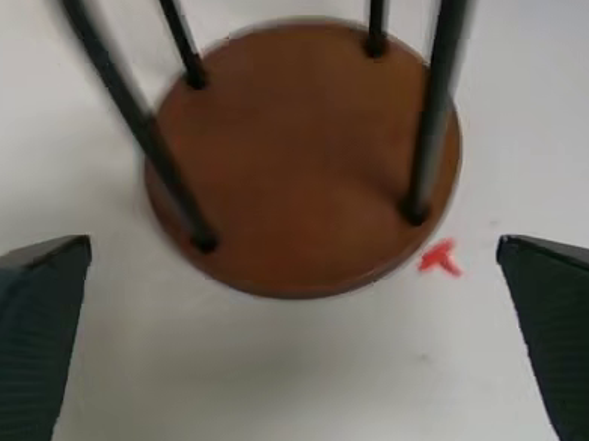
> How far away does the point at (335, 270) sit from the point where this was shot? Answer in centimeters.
18.5
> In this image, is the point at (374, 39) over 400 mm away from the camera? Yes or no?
no
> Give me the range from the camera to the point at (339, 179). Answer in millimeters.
198
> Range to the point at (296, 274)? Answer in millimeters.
185
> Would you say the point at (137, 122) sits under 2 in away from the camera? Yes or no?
no
